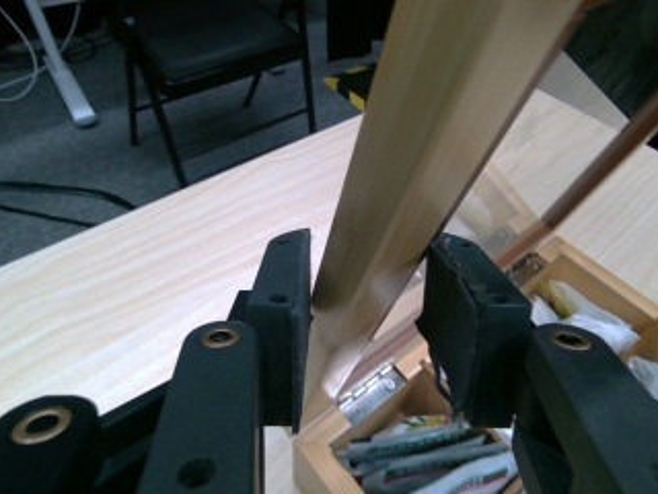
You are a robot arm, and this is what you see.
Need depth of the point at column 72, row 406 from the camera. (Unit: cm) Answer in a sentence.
The point at column 72, row 406 sits 6.0 centimetres from the camera.
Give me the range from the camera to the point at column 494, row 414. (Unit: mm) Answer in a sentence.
From the viewpoint of this photo, the point at column 494, row 414 is 81 millimetres away.
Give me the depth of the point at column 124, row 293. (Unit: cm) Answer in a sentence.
From the viewpoint of this photo, the point at column 124, row 293 is 35.0 centimetres away.
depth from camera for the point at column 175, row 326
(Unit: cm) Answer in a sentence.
The camera is separated from the point at column 175, row 326 by 33.3 centimetres.
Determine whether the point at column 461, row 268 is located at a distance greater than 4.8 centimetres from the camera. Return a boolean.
True
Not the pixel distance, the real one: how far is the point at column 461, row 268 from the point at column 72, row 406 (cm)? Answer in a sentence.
Taking depth into account, the point at column 461, row 268 and the point at column 72, row 406 are 6.9 centimetres apart.
